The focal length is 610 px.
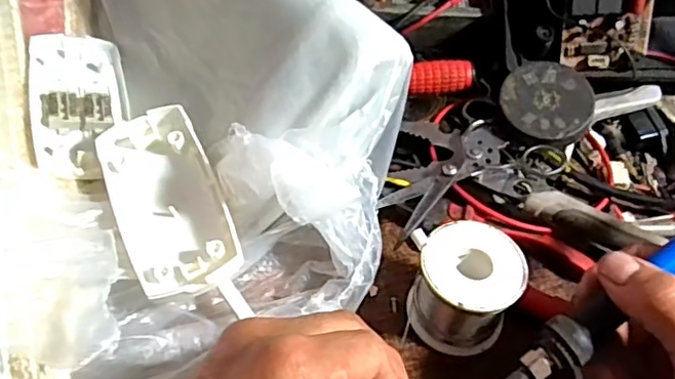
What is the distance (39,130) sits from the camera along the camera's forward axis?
1.132 ft

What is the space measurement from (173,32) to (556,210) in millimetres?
248

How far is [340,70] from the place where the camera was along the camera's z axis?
309 mm

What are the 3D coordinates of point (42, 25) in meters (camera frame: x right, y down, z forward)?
(-0.194, -0.109, 0.404)

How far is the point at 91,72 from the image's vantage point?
1.282 feet

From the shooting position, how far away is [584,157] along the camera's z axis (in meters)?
0.420

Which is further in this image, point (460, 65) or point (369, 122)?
point (460, 65)

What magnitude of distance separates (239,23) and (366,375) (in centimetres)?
20.1

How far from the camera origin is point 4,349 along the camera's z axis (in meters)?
0.259

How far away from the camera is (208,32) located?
13.81 inches

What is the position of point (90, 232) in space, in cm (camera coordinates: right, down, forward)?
(-12.1, 2.1, 30.1)

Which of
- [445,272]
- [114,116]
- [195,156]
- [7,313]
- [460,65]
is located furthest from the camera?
[460,65]

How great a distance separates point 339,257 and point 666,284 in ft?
0.506

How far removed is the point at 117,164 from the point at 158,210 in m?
0.036

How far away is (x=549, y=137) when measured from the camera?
1.234ft

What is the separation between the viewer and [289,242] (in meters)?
0.353

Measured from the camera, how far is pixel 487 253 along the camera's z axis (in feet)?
1.012

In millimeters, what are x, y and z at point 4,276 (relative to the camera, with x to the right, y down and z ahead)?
(-143, 37, 263)

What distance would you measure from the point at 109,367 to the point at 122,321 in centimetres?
2.2

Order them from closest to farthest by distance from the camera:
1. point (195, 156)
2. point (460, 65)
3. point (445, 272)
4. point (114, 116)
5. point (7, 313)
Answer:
point (7, 313), point (445, 272), point (195, 156), point (114, 116), point (460, 65)

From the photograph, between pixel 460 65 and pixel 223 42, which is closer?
pixel 223 42

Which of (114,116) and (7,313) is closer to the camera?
(7,313)

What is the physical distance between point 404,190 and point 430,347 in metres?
0.093
